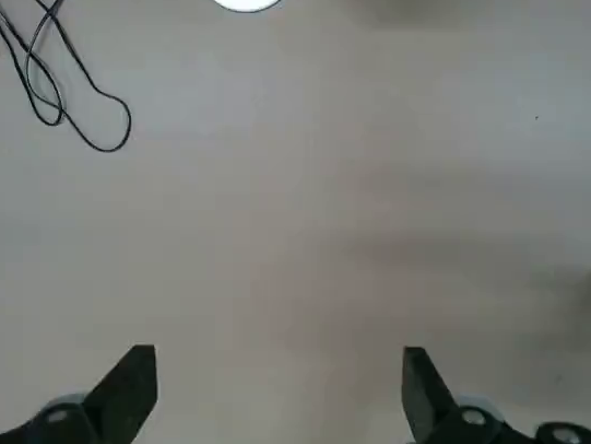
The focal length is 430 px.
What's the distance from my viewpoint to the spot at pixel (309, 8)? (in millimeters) The spot at pixel (309, 8) sits about 544 millimeters away.
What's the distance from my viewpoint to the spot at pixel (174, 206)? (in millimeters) The spot at pixel (174, 206) sits about 606 millimeters away.
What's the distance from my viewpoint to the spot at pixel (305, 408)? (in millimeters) The spot at pixel (305, 408) sits about 663 millimeters away.
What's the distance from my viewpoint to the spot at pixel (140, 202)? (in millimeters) The spot at pixel (140, 202) sits about 607 millimeters away.
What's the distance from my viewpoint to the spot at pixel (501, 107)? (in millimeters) The spot at pixel (501, 107) sits about 558 millimeters away.
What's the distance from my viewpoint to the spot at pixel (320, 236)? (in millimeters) The spot at pixel (320, 236) sits about 605 millimeters away.
